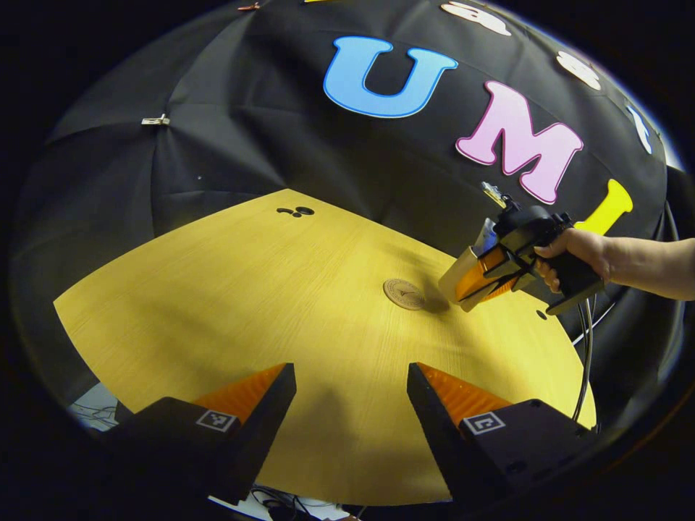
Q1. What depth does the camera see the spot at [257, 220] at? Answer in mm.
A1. 486 mm.

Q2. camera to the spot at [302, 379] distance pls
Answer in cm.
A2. 21.5 cm.

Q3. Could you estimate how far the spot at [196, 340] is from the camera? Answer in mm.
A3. 200 mm.

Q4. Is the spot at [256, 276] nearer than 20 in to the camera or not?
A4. Yep.

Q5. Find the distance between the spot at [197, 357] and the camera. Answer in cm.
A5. 18.4 cm.

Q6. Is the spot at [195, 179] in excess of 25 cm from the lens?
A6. Yep.

